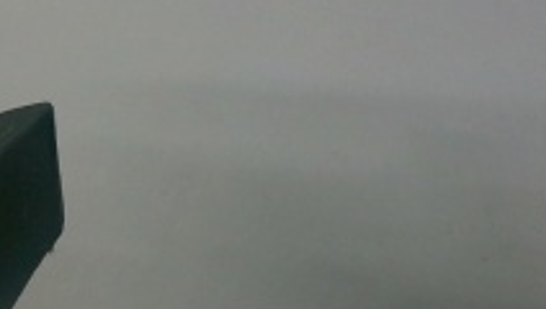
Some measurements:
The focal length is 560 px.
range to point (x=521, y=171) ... 14 cm.
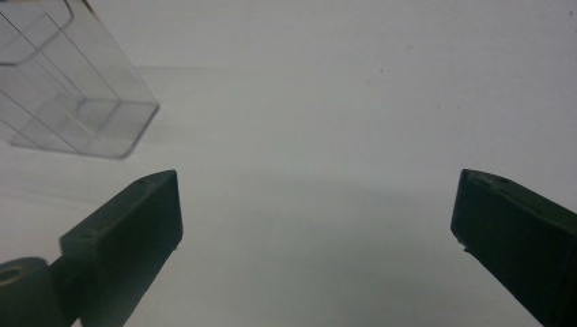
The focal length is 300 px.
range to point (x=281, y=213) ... 17 cm.
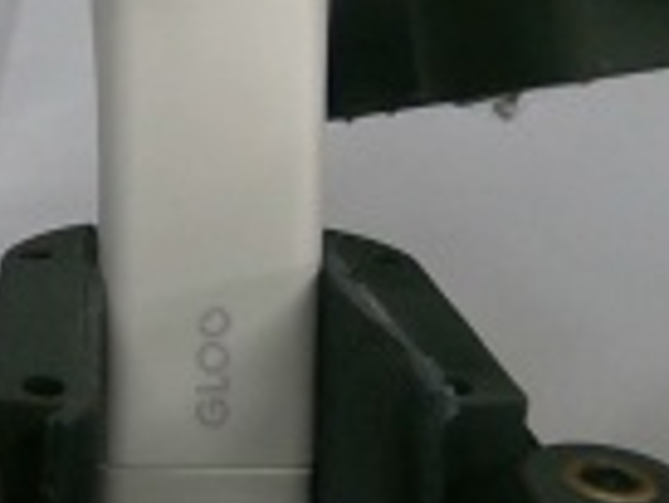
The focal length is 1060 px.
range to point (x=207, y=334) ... 9 cm.
